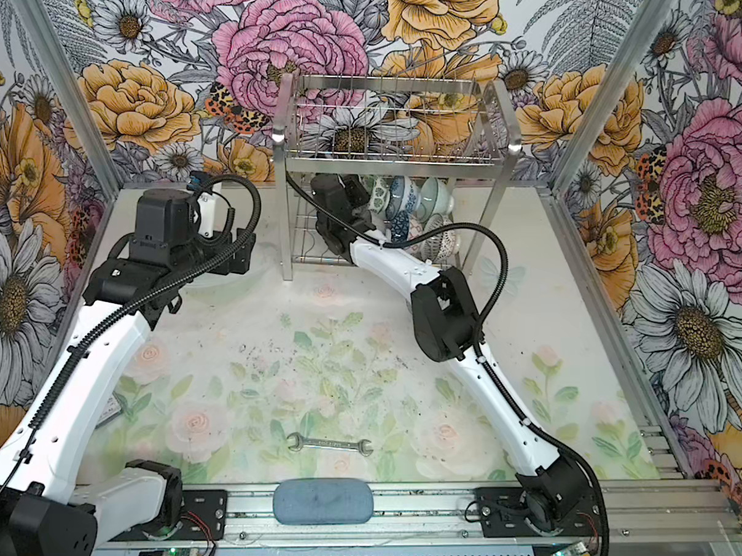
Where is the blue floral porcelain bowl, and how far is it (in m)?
(411, 191), 1.053 m
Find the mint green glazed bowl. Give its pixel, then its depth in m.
(435, 197), 1.051 m
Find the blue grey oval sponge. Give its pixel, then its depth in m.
(295, 502), 0.745 m
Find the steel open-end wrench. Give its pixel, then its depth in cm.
(301, 440), 82.3 cm
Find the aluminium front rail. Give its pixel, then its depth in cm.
(640, 512), 78.3 cm
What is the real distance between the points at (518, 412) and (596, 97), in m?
0.765
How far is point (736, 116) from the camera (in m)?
0.755
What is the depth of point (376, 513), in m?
0.766
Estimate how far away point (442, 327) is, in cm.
70.6
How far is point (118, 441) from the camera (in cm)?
82.3
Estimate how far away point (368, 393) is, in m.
0.887
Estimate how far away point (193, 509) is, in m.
0.751
